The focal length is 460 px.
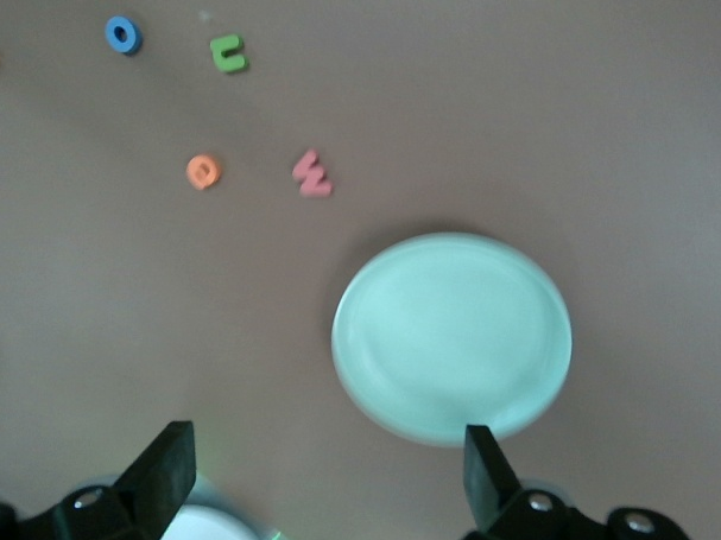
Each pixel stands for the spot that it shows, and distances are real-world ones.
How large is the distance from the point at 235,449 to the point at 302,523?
0.404 ft

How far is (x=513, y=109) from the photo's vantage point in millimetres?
334

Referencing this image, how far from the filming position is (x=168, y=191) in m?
0.406

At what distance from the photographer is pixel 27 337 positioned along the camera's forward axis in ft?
1.642

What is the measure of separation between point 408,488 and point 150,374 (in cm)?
30.0

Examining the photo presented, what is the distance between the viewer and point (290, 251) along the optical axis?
407 millimetres

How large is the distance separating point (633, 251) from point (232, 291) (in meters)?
0.345

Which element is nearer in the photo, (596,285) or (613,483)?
(596,285)

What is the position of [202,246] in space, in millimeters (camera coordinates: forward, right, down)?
(421, -144, -22)

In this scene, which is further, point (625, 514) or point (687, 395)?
point (687, 395)

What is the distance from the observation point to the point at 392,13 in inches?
12.76

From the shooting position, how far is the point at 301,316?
0.430 meters

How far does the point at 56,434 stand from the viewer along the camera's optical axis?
0.551 metres

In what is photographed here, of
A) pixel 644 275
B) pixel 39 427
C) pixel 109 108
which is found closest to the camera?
pixel 644 275

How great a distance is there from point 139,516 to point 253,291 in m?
0.321

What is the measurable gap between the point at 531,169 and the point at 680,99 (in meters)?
0.106

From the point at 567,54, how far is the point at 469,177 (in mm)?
106

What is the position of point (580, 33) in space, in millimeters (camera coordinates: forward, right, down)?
(309, 150, -161)

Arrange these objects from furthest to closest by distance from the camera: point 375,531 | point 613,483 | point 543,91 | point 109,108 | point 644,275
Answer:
1. point 375,531
2. point 613,483
3. point 109,108
4. point 644,275
5. point 543,91

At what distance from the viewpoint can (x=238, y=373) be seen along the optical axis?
468 millimetres

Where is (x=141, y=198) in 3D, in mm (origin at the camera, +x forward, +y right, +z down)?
(413, -197, -64)

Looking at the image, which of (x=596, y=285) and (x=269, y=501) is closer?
(x=596, y=285)

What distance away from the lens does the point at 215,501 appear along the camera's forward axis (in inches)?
21.67
